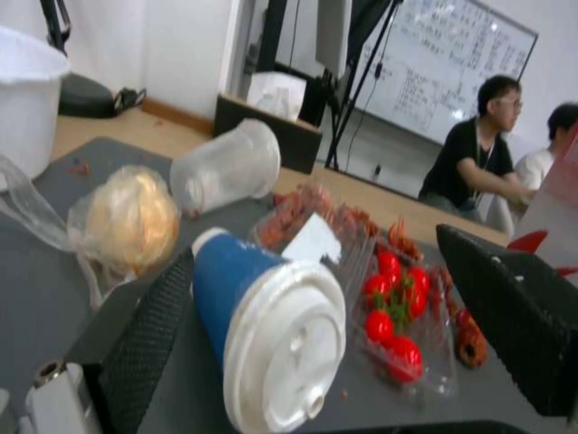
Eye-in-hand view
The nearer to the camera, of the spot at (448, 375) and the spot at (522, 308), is the spot at (522, 308).
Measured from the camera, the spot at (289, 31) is 93 inches away.
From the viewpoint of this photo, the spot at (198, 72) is 24 inches away.
